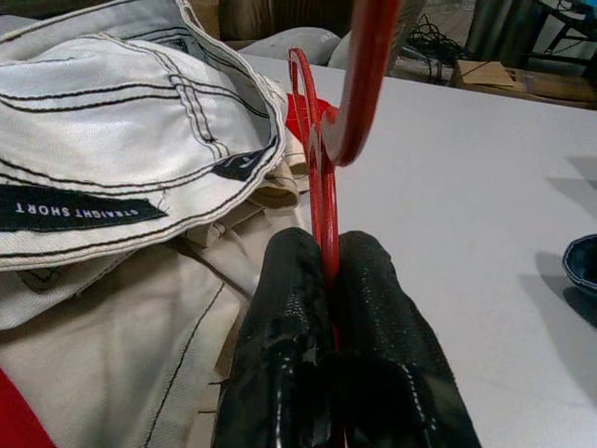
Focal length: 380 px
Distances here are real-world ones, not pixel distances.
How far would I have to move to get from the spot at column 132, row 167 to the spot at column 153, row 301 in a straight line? about 7.0 centimeters
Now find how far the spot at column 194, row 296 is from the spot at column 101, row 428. about 6.9 centimeters
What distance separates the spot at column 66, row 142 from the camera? about 18.1 centimeters
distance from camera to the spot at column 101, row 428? about 13.8 centimeters
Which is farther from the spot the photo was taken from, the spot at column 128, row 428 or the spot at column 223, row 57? the spot at column 223, row 57
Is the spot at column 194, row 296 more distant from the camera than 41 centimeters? no
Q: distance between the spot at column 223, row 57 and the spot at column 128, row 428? about 21.7 centimeters
